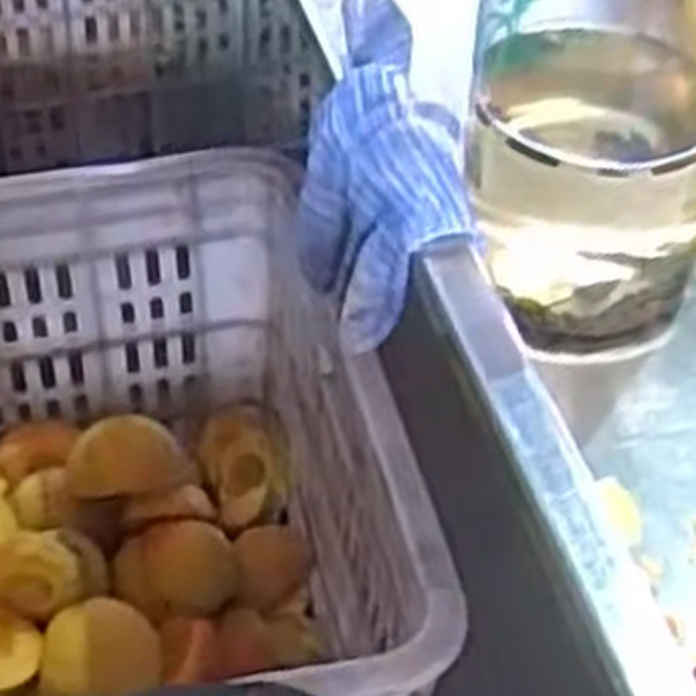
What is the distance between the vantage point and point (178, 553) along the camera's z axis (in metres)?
0.833

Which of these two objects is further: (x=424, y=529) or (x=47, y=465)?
(x=47, y=465)

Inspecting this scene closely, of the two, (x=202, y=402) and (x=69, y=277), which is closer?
(x=69, y=277)

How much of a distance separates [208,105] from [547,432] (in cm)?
79.5

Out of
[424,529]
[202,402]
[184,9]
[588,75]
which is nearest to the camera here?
[588,75]

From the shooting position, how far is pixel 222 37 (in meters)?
1.159

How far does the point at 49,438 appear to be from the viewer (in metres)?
0.910

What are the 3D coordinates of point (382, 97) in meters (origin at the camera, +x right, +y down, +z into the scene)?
(0.013, -0.094, 0.556)

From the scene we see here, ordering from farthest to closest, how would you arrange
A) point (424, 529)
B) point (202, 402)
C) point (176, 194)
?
point (202, 402) > point (176, 194) > point (424, 529)

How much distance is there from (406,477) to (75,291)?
28.9cm

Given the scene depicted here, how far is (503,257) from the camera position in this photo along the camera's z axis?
0.550 m

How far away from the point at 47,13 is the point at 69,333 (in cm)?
34.2

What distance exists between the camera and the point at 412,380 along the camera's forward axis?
3.387 ft

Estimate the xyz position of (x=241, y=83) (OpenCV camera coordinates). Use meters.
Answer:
(-0.086, -0.212, 1.186)

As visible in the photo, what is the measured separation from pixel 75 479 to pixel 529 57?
0.415 metres

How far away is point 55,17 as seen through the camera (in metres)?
1.109

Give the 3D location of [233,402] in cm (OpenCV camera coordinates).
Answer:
(-7.4, 3.5, 95.1)

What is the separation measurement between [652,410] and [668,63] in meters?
0.125

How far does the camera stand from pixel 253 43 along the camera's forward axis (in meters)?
1.168

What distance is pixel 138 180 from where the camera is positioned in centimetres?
80.9

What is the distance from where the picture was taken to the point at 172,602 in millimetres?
827

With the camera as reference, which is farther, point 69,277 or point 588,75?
point 69,277

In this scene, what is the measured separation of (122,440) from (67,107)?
1.381 ft
